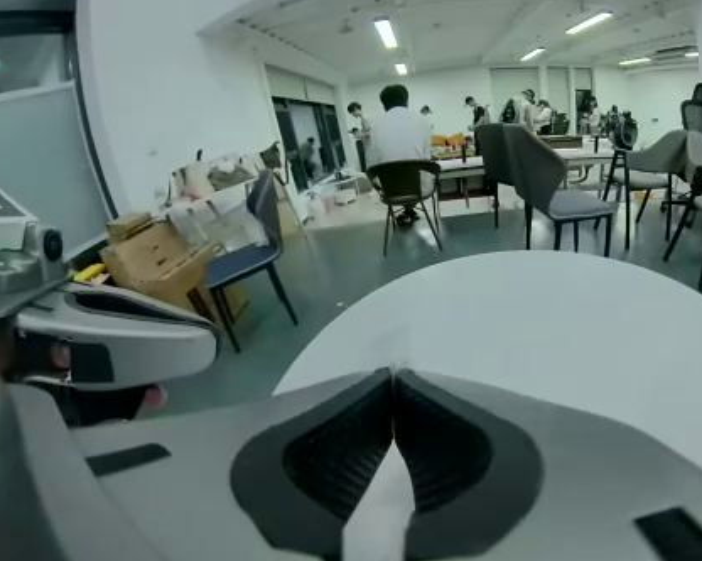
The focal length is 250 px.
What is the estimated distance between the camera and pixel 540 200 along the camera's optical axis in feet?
2.957

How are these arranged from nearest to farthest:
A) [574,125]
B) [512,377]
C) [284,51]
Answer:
1. [512,377]
2. [284,51]
3. [574,125]

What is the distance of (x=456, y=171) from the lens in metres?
1.976

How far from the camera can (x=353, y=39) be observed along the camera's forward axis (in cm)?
327.2

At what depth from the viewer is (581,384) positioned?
0.168 m

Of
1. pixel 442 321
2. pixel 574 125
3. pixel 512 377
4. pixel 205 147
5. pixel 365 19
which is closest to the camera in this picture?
pixel 512 377

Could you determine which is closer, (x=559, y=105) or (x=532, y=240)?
(x=532, y=240)

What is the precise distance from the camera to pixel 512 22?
7.770ft

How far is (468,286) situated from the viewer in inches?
12.32

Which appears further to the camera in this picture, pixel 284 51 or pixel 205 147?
pixel 284 51

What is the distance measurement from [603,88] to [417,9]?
458.6cm

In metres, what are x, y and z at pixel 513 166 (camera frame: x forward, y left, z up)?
(1.037, -0.815, 0.566)

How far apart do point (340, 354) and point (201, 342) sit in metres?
0.172

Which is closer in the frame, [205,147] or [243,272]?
[243,272]

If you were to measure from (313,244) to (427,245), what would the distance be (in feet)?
3.714

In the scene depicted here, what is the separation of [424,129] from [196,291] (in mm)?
1733

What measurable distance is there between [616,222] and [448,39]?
15.141ft

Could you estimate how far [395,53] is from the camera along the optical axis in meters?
3.909

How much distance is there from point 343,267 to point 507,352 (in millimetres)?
1706

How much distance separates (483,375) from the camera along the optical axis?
21.7 cm

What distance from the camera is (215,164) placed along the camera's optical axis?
1752mm

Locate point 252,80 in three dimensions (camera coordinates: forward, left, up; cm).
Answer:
(272.2, 141.6, 255.5)

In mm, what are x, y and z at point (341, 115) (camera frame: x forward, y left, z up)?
(5303, 332, 3852)
